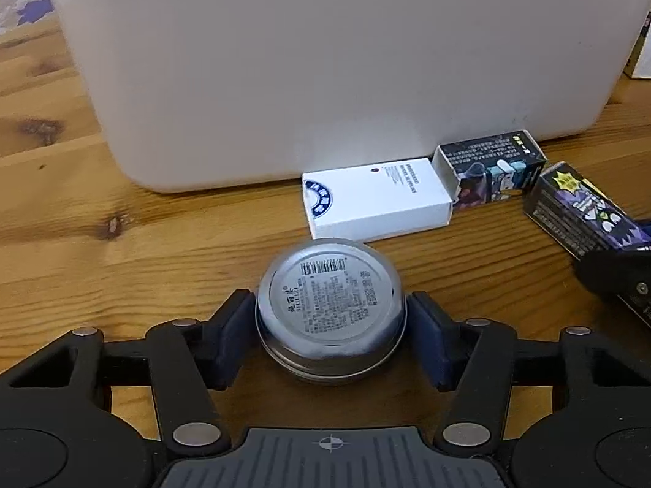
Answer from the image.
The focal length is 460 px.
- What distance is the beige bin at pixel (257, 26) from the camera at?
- 14.1 centimeters
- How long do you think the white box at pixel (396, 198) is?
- 6.1 centimeters
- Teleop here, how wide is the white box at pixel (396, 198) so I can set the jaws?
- 3.4 centimeters
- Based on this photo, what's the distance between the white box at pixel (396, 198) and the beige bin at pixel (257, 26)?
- 9.1 centimeters
